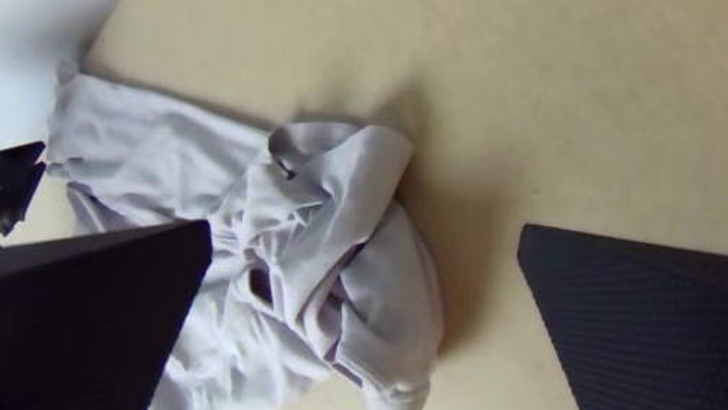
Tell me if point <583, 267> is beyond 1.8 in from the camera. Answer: yes
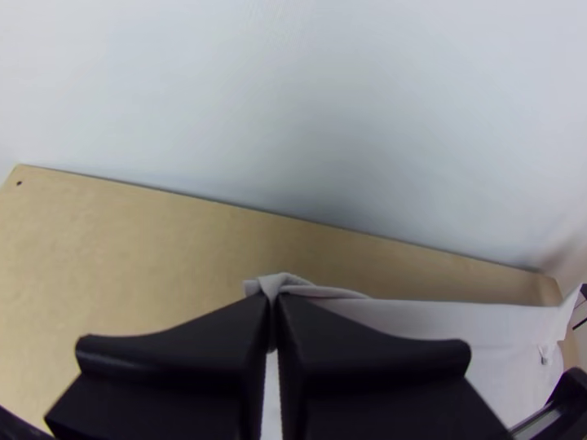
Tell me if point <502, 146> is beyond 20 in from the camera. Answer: no
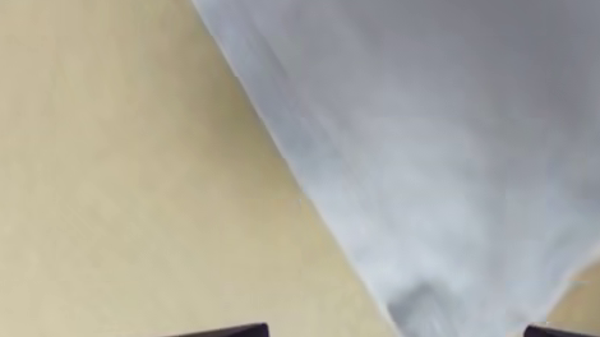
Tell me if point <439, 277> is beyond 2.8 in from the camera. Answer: yes
